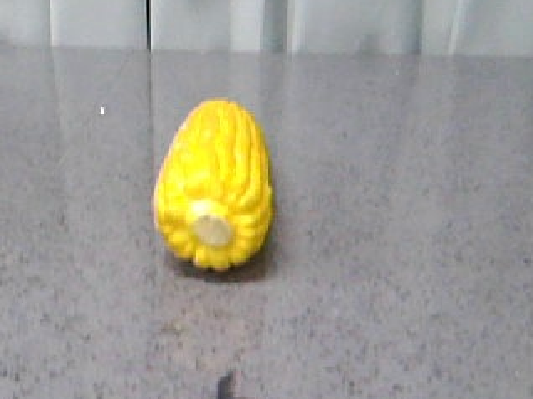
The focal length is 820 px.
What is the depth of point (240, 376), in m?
0.288
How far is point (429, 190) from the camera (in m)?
0.448
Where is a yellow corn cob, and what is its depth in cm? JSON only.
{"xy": [213, 188], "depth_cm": 33.6}
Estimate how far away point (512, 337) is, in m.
0.312
